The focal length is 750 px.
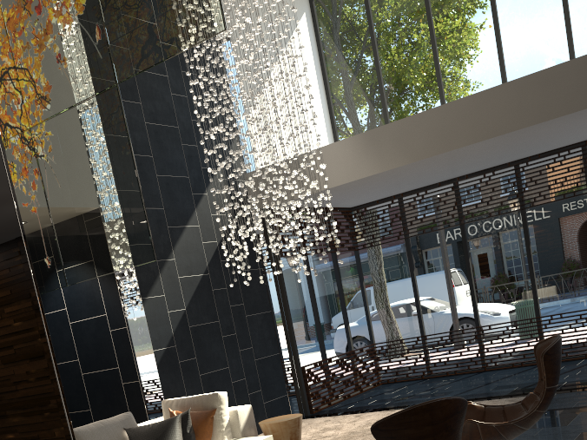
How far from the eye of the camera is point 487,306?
1101 cm

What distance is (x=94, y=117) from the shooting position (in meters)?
2.67

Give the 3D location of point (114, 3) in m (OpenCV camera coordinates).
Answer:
(-0.56, -0.65, 2.61)

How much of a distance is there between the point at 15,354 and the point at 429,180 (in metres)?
9.92

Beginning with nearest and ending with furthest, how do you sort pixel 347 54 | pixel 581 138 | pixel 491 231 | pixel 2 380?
pixel 2 380 → pixel 581 138 → pixel 491 231 → pixel 347 54

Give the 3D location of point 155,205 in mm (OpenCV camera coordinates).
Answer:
(-1497, -147, 8477)

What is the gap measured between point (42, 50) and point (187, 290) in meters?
5.92

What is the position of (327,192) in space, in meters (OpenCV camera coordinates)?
(0.37, -0.27, 8.49)

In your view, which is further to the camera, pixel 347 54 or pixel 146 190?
pixel 347 54

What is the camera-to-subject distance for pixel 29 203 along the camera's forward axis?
2.87 meters

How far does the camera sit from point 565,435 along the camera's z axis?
5908 millimetres

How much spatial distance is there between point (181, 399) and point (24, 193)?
393 centimetres

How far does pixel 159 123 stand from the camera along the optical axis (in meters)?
8.88

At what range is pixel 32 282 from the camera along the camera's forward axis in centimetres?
149

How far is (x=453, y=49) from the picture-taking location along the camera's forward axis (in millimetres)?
11380

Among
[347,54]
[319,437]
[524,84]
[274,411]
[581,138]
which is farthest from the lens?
[347,54]

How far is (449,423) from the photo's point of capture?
3.13 meters

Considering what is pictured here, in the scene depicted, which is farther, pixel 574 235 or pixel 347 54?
pixel 347 54

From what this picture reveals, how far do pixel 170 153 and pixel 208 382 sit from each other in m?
2.60

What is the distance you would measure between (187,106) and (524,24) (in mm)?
4608

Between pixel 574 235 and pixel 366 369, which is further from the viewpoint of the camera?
pixel 366 369

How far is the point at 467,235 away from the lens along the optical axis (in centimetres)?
1120

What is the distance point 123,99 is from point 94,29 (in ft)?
19.6
